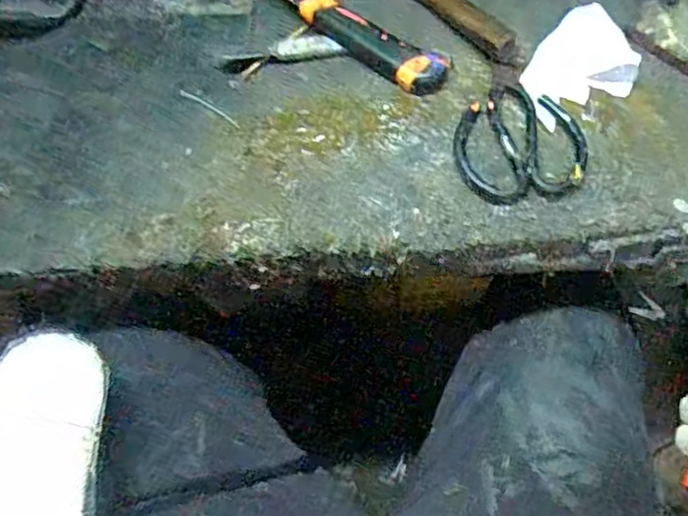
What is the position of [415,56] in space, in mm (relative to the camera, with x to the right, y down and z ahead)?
(58, -161, 489)

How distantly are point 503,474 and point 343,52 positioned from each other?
365 millimetres

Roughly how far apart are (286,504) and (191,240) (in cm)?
20.9

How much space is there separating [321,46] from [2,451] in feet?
1.21

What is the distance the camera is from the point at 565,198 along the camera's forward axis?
44.4 cm

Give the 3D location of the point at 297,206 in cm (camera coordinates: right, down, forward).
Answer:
(-3.3, -3.9, 47.1)

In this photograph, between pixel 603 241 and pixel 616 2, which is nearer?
pixel 603 241

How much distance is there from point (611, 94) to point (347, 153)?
0.23m

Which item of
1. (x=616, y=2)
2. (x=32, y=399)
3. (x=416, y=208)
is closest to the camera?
(x=32, y=399)

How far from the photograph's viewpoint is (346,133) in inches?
19.34

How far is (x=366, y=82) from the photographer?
20.05 inches

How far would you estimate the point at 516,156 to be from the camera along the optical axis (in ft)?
1.49

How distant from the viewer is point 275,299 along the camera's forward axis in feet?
1.60

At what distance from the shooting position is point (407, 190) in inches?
18.38

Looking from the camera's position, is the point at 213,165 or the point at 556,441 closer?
the point at 556,441

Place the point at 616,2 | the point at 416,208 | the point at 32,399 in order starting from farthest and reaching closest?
the point at 616,2, the point at 416,208, the point at 32,399

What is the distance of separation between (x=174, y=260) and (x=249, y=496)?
182 millimetres

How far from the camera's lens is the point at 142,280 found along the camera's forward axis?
472 millimetres

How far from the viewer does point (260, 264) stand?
474 mm

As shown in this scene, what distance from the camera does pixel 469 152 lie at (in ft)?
1.53

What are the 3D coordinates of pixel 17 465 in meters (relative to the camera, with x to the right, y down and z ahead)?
(-0.185, 0.120, 0.388)

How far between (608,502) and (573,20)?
1.259 ft

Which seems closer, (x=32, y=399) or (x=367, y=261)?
(x=32, y=399)
